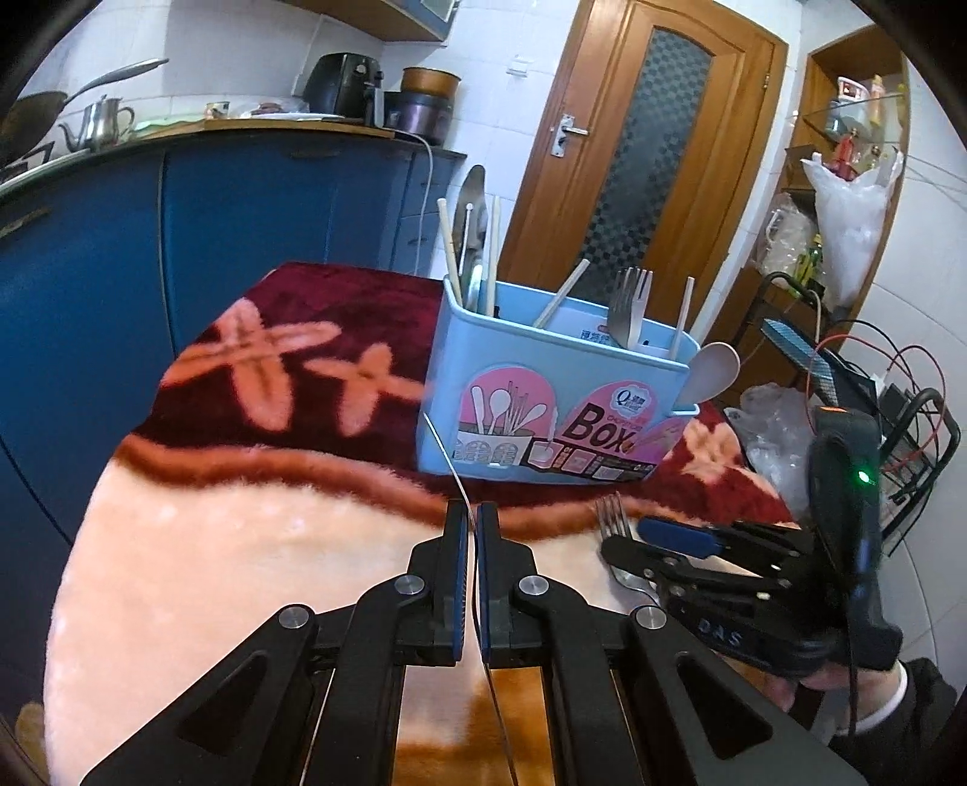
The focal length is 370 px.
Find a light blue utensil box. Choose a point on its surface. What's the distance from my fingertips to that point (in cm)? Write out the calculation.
Where the fingertips would meet: pixel (474, 511), depth ≈ 13.1 cm
Light blue utensil box: pixel (518, 402), depth ≈ 19.7 cm
Ahead = object depth − fingertip depth = 19.7 − 13.1 = 6.6 cm
Right of the fingertips ≈ 2.3 cm
Down from the fingertips ≈ -4.1 cm
Distance = √(ahead² + right² + down²) = √(6.6² + 2.3² + (-4.1)²) = 8.1 cm
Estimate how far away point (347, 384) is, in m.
0.265
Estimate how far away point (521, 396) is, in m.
0.194
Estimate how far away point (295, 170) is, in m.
0.586
